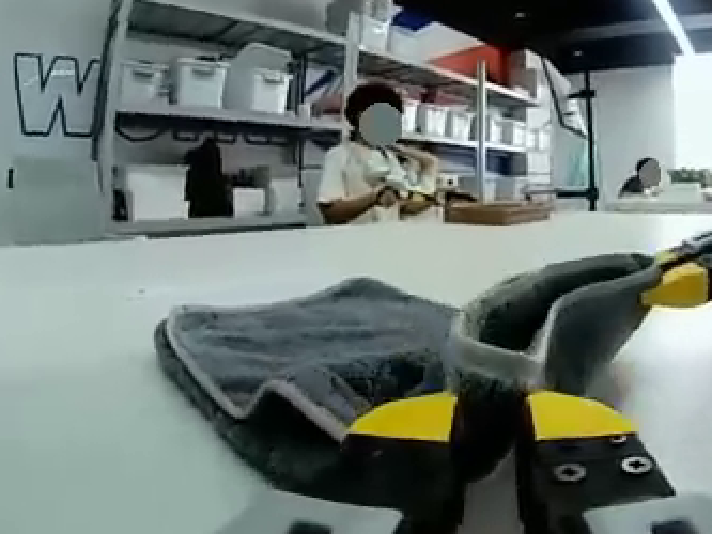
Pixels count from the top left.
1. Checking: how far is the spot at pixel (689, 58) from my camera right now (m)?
Around 4.18 m
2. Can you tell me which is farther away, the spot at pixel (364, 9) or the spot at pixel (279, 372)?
The spot at pixel (364, 9)
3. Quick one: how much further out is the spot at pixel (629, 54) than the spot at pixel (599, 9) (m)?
Around 0.95 m
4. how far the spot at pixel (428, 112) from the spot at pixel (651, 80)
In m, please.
Around 3.71 m
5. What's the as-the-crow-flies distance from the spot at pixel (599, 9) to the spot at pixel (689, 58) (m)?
Around 1.79 m
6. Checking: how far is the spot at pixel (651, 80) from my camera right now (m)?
Around 4.63 m
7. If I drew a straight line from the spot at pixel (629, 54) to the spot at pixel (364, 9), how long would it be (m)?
Around 4.14 m
